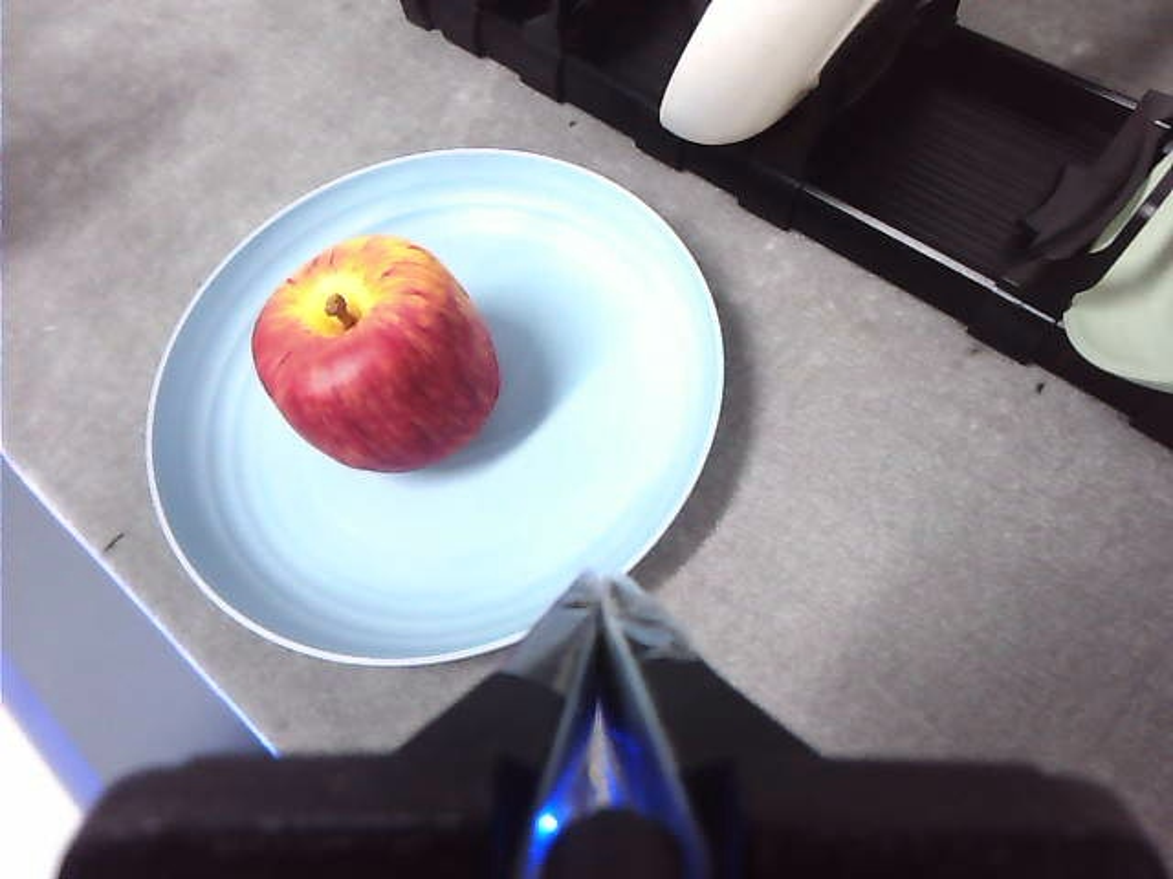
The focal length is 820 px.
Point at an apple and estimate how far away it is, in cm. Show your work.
Position in the image: (374, 352)
Edges: (309, 263), (446, 455)
Span in the image = sqrt((446 - 309)**2 + (455 - 263)**2) = 236 px
Actual span ~ 7.4 cm
Distance from the camera = focal length * actual span / span in the image = 820 * 7.4 / 236 = 25.7 cm
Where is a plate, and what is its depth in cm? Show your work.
Position in the image: (587, 422)
Edges: (181, 561), (685, 246)
Span in the image = sqrt((685 - 181)**2 + (561 - 246)**2) = 594 px
Actual span ~ 20.0 cm
Distance from the camera = focal length * actual span / span in the image = 820 * 20.0 / 594 = 27.6 cm
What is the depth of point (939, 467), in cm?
27.9
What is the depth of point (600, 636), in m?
0.11
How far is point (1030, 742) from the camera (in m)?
0.24
